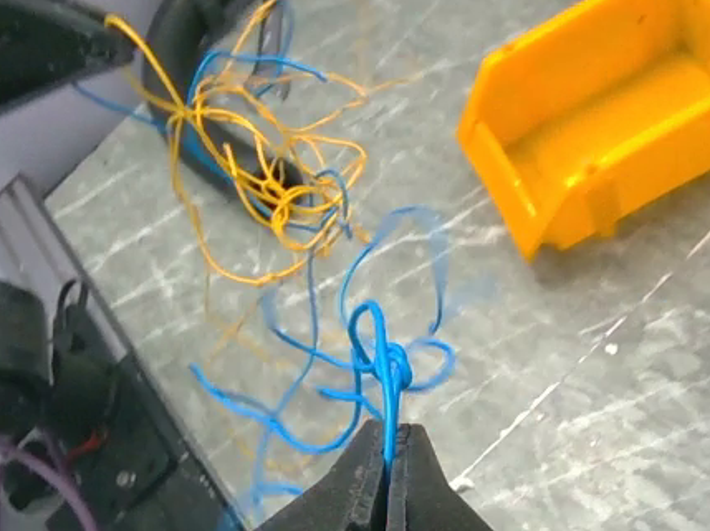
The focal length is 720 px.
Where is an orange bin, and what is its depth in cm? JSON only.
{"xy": [621, 96], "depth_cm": 50.6}
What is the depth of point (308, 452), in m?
0.50
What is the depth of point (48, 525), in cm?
54.9
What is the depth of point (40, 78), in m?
0.28
